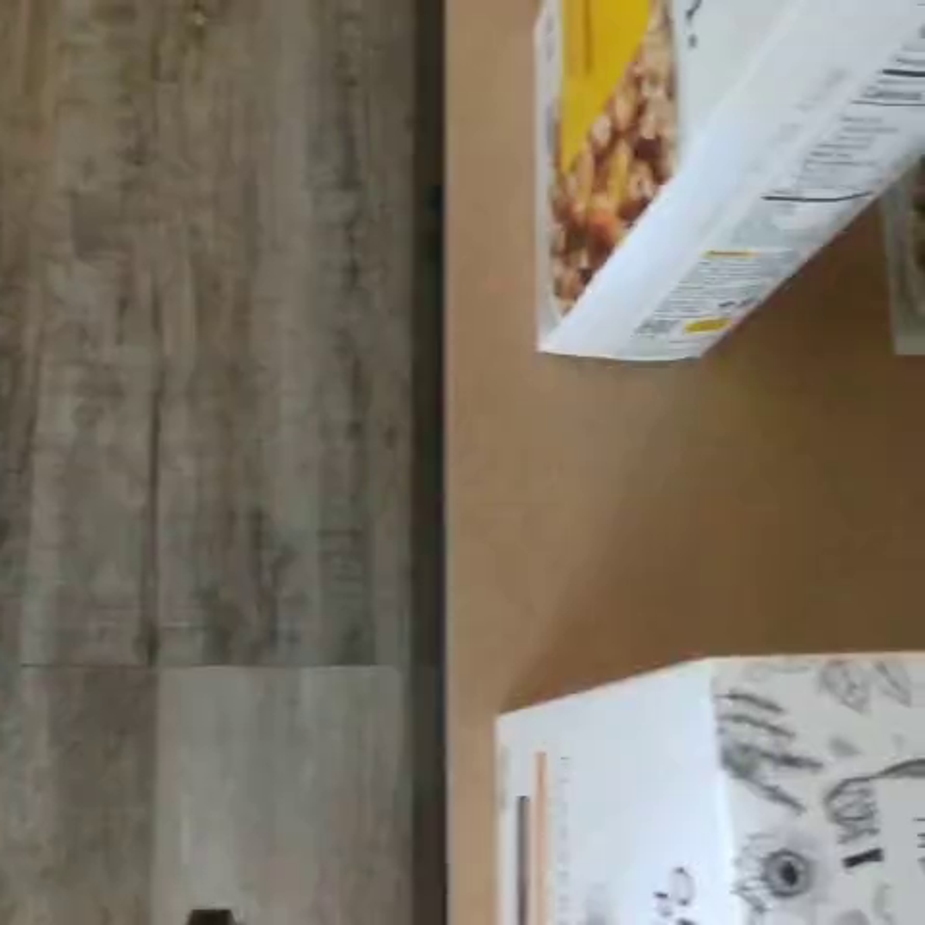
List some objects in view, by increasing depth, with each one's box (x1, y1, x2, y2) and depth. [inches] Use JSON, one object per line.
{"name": "white cardboard box", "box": [497, 653, 925, 925], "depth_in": 7.6}
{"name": "white cardboard box", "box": [536, 0, 925, 360], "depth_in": 10.9}

